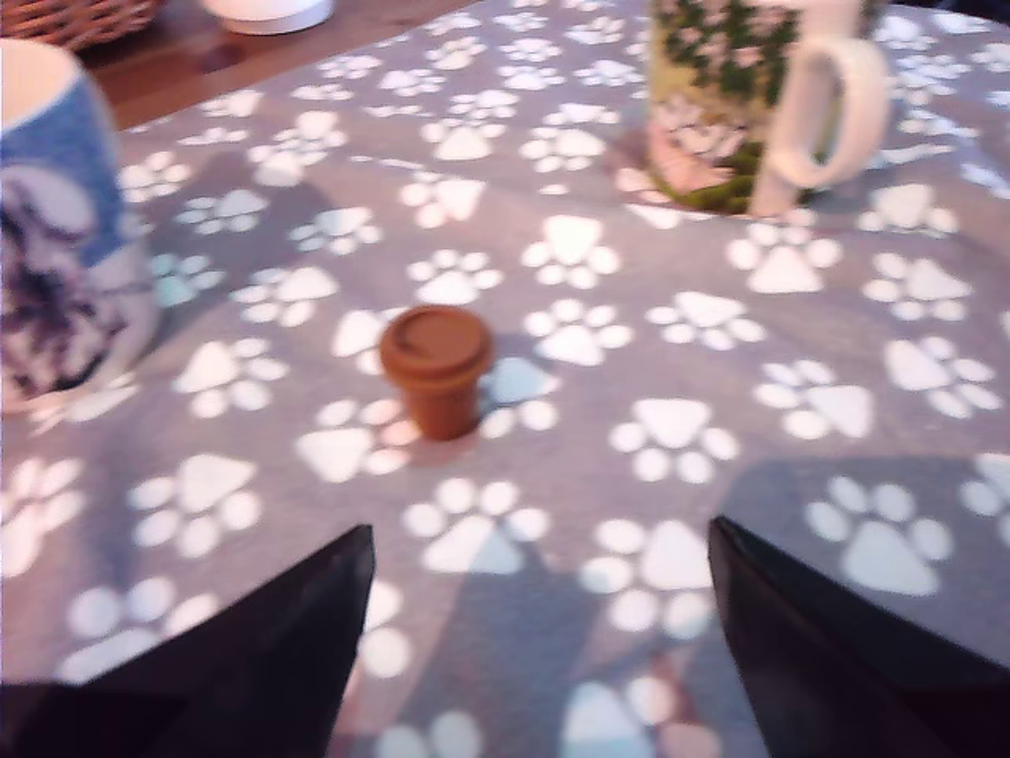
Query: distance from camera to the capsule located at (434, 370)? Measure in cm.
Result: 17.2 centimetres
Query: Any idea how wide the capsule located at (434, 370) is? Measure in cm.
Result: 2.5 centimetres
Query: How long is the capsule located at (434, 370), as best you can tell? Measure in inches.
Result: 1.4 inches
